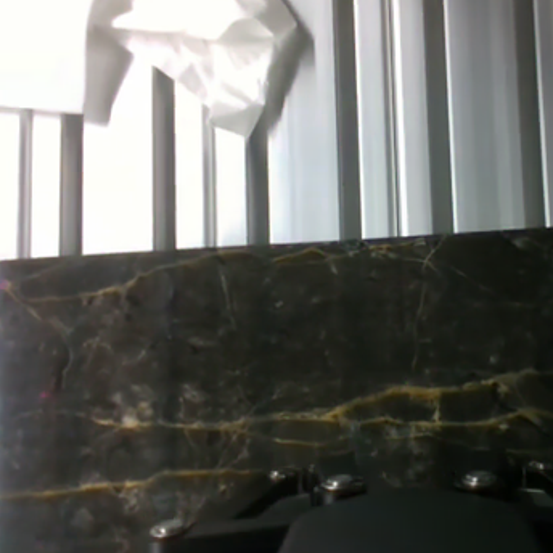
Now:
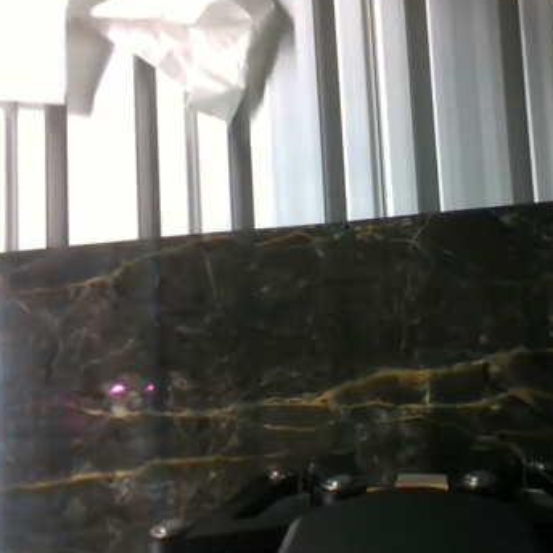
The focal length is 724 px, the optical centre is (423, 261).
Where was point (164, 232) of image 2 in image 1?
[179, 244]
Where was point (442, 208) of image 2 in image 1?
[456, 229]
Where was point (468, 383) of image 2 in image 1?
[477, 402]
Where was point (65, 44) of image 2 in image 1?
[85, 53]
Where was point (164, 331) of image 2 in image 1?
[177, 343]
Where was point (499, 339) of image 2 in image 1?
[508, 360]
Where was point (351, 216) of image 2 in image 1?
[365, 234]
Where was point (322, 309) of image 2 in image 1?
[335, 325]
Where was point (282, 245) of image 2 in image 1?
[297, 260]
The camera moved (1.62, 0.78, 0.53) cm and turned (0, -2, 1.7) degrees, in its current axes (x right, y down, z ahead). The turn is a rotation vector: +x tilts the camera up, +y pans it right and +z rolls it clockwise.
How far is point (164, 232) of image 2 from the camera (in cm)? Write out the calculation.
Same point in image 1: (179, 244)
Lens distortion: small
With the camera's turn undone = (179, 244) rotated by (0, 2, -1.7) degrees = (206, 251)
Shift in x = 206 − 164 = 42 px
Pixels from centre = 206 − 423 = -217 px
Depth = (focal length × move right − pixels from centre × move ahead) ÷ shift = (724 × 1.62 − (-217) × 0.53) ÷ 42 = (1172.88 − (-115.01)) ÷ 42 = 1287.89 ÷ 42 = 30.7 cm
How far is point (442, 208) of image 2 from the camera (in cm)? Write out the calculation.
Same point in image 1: (456, 229)
Lens distortion: small
With the camera's turn undone = (456, 229) rotated by (0, 2, -1.7) degrees = (480, 228)
Shift in x = 480 − 442 = 38 px
Pixels from centre = 480 − 423 = 57 px
Depth = (focal length × move right − pixels from centre × move ahead) ÷ shift = (724 × 1.62 − 57 × 0.53) ÷ 38 = (1172.88 − 30.21) ÷ 38 = 1142.67 ÷ 38 = 30.1 cm
